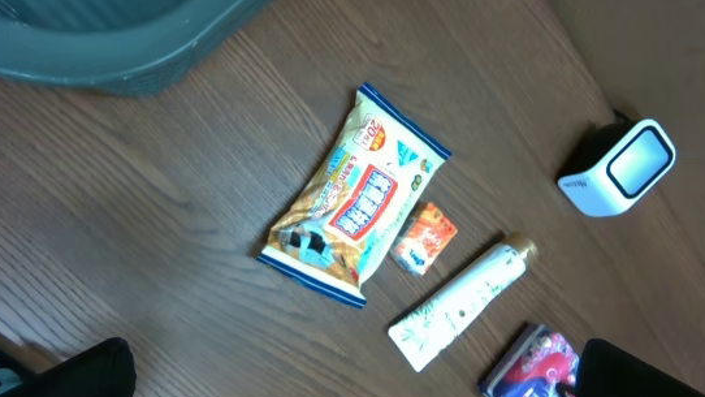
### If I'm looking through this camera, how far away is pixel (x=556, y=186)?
about 61.1 cm

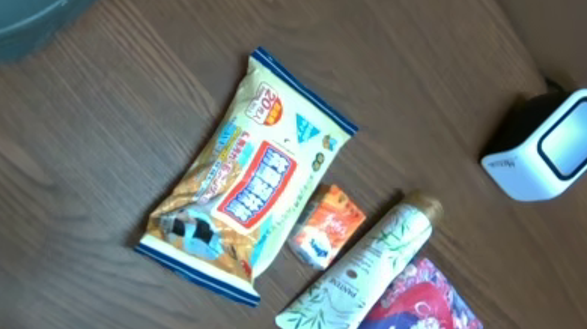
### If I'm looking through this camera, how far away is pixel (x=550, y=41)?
about 65.8 cm

